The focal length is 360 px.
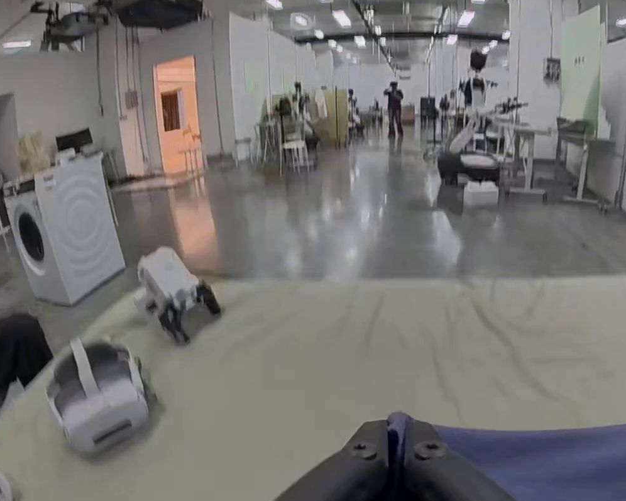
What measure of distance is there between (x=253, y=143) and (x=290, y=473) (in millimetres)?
6826

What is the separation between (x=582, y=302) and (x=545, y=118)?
5.184 meters

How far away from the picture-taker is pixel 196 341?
773 mm

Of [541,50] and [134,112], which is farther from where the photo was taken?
[134,112]

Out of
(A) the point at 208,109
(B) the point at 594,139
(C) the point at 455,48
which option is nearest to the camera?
(B) the point at 594,139

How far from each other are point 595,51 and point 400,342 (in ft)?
12.489

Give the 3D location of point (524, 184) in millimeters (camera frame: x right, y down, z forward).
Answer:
(2331, -784, 3466)

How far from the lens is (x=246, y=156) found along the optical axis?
263.91 inches

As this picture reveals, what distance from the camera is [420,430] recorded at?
9.1 centimetres

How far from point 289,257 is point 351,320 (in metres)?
1.744

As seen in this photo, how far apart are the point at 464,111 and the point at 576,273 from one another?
2521mm

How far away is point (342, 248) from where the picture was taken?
2525 mm

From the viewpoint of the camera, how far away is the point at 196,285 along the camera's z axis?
83.3 cm

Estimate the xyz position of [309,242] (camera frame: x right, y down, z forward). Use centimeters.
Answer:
(-2.8, -5.7, 270.6)

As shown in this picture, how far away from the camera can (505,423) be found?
44.1 centimetres

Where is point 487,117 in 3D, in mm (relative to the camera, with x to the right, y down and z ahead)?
(1811, -1484, 3359)

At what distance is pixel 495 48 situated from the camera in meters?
5.469

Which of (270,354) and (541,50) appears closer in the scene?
(270,354)

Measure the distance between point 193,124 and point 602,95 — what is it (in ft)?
22.219

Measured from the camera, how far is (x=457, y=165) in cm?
359.5

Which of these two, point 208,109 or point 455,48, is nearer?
point 455,48

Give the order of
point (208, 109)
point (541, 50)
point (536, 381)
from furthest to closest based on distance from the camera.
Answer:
point (208, 109), point (541, 50), point (536, 381)

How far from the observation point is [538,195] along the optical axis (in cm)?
332.6
